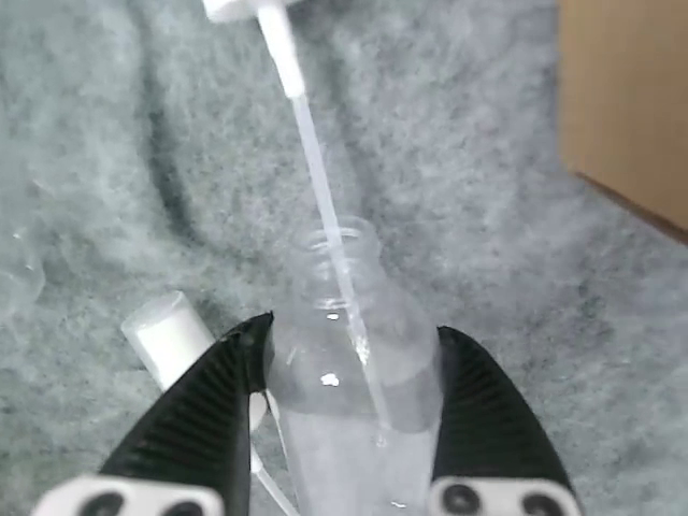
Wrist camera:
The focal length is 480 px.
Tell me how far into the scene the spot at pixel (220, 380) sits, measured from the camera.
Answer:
Depth: 10.5 cm.
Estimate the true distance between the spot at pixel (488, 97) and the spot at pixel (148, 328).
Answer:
10.3 cm or so.
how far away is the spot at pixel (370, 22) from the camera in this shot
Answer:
Roughly 10.6 cm from the viewpoint.
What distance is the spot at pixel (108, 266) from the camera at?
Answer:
I'd say 13.0 cm.
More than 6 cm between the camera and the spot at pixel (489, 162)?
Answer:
yes
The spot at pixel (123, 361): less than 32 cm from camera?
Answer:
yes
